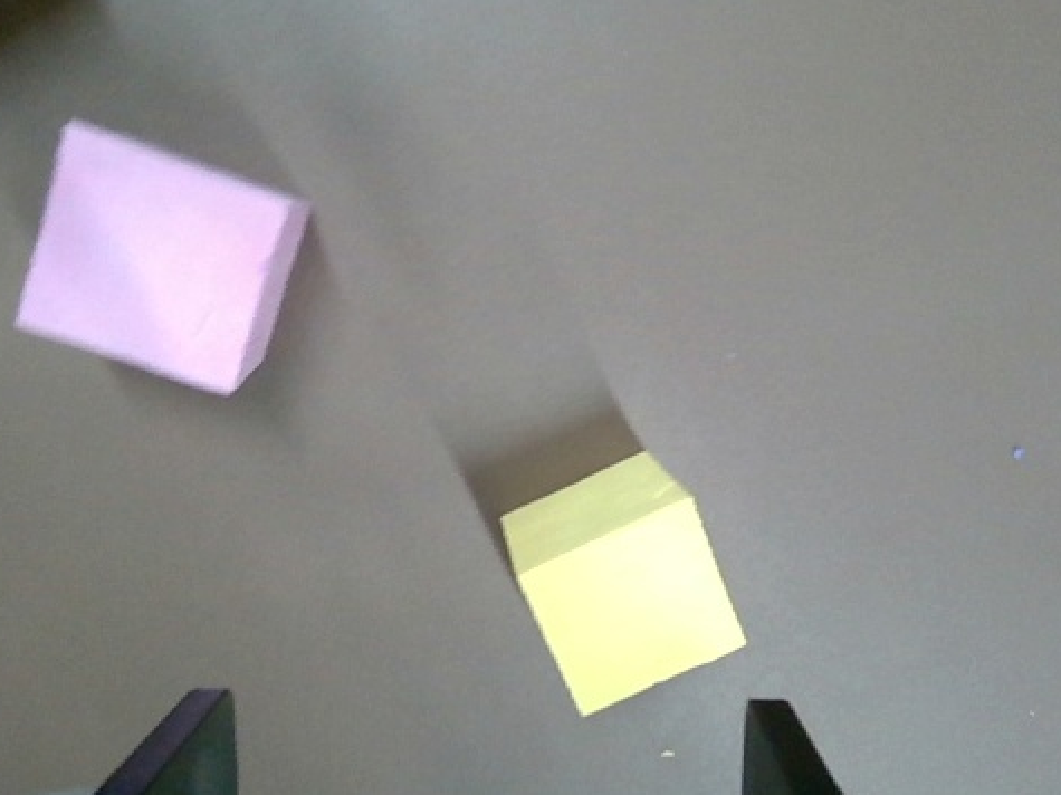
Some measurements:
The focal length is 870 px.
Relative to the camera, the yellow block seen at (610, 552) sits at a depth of 28.5 cm.
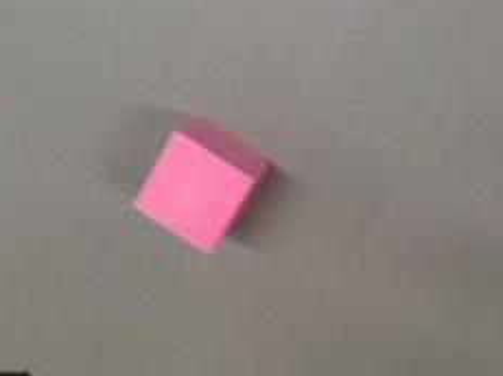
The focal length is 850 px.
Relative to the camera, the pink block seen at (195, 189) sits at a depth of 54.0 cm.
